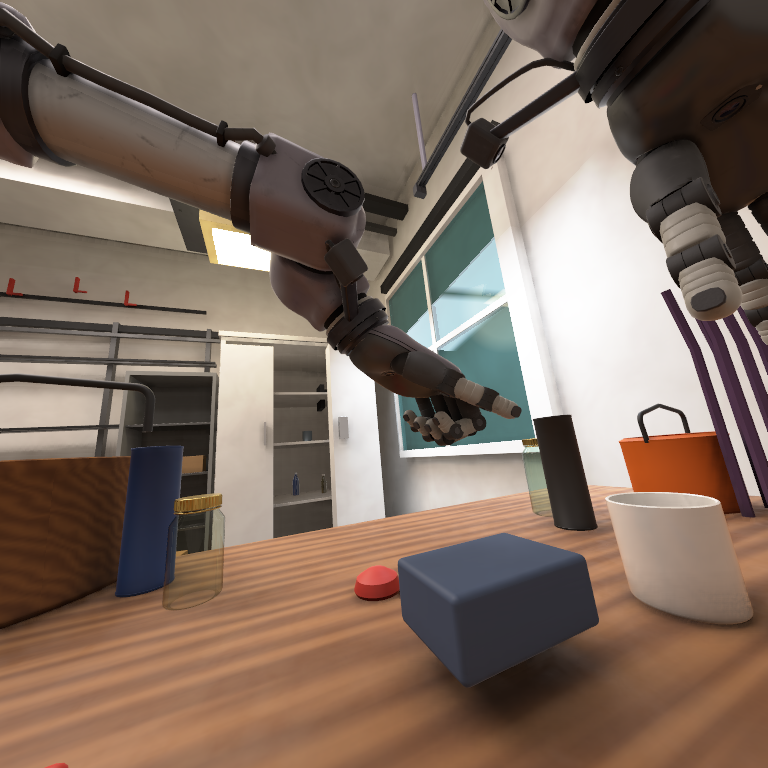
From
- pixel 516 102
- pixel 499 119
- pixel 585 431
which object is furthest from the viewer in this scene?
pixel 499 119

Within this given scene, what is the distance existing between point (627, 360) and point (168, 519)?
1617 millimetres

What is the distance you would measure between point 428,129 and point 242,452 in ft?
10.999

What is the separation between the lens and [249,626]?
31.1cm

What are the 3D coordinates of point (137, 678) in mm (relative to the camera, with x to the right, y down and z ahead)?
(-210, 251, 247)

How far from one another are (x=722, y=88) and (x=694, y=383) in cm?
133.9

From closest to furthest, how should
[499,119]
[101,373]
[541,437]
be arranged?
[541,437], [499,119], [101,373]

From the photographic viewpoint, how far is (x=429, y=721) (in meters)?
0.184

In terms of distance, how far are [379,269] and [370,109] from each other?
1.511 metres

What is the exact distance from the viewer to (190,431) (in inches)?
118.38

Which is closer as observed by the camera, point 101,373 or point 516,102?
point 516,102

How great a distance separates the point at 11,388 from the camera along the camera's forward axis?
2946 mm

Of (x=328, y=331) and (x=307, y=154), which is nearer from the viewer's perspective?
(x=307, y=154)

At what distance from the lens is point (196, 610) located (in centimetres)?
35.6

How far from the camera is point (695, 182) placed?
134mm

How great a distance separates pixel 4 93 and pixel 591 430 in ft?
5.693

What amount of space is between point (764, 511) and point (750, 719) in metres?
0.626

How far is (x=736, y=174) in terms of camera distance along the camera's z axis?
158 millimetres

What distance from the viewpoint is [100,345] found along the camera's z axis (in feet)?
10.866

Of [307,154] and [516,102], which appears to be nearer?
[307,154]

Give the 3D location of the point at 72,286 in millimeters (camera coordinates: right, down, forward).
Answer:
(-3601, -1127, 3348)

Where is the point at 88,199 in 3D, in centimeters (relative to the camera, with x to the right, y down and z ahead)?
(-247.8, -154.7, 242.9)

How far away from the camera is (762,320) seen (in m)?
0.177
